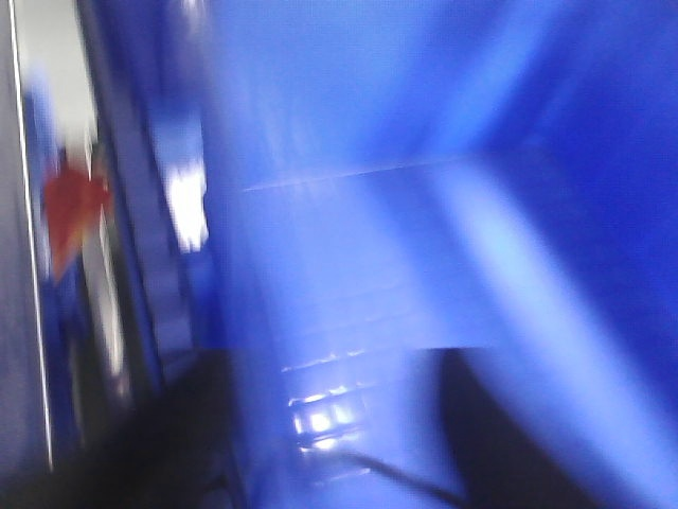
Query: Can you see whether the spot at pixel (658, 428) or the spot at pixel (493, 81) is farther from the camera?
Result: The spot at pixel (493, 81)
Query: What's the distance to the spot at pixel (450, 375) from the camera position?
Result: Roughly 110 mm
Query: i need the depth for the spot at pixel (635, 98)
Result: Roughly 367 mm
